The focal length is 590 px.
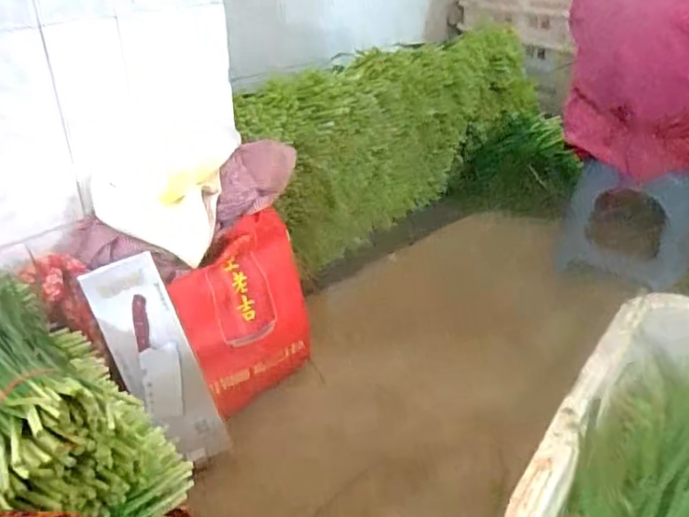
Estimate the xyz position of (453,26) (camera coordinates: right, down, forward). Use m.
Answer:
(0.478, -1.018, 2.625)

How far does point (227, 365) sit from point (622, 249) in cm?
103.3

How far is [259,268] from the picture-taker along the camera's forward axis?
3.282 ft

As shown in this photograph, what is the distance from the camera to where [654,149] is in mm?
1306

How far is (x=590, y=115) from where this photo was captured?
133.0 cm

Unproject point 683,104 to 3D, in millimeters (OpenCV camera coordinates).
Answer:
(688, -311, 1228)

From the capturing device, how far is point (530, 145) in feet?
6.400

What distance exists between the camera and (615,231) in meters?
1.470

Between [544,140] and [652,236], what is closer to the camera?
[652,236]

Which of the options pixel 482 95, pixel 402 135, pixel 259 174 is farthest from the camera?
pixel 482 95

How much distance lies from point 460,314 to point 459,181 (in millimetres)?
563

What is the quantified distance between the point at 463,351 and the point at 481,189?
984 millimetres

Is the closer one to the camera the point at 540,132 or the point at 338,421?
the point at 338,421

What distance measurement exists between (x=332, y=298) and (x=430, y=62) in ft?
2.394

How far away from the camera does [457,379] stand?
3.386 ft

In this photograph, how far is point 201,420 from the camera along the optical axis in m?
0.877

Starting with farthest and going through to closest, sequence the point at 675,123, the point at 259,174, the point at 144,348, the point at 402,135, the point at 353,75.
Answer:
the point at 402,135, the point at 353,75, the point at 675,123, the point at 259,174, the point at 144,348

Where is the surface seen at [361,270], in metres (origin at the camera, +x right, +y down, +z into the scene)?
(0.041, 0.029, 1.451)

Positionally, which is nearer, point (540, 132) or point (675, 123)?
point (675, 123)

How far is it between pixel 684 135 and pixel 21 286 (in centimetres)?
127.7

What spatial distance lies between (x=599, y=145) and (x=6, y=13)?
1.181 metres

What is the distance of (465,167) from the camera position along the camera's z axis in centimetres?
184.5

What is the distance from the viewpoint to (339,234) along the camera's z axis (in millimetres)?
1431
